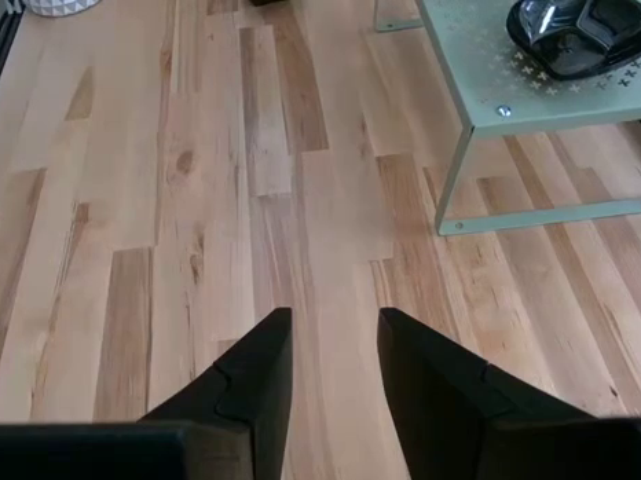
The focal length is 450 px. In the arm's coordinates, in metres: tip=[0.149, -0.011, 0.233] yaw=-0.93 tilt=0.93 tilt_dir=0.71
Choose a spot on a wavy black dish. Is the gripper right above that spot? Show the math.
Wavy black dish: at (585, 36)
Spot straight below the gripper: (348, 458)
Error right in the picture ≈ 0.168 m
Error up in the picture ≈ 0.227 m
Picture right, in the arm's axes = (cos(yaw), sin(yaw)) = (cos(-0.93), sin(-0.93)) = (0.598, -0.802)
Picture up, in the arm's axes = (-sin(yaw), cos(yaw)) = (0.802, 0.598)
Move = error right × picture right + error up × picture up = 0.168 × (0.598, -0.802) + 0.227 × (0.802, 0.598) = (0.283, 0.001) m
Goal = tip + move = (0.149, -0.011) + (0.283, 0.001) = (0.432, -0.010) m
Length of the move = √(0.283² + 0.001²) = 0.283 m
Lined up (within 0.02 m)? 0.283 ≥ 0.02, so no
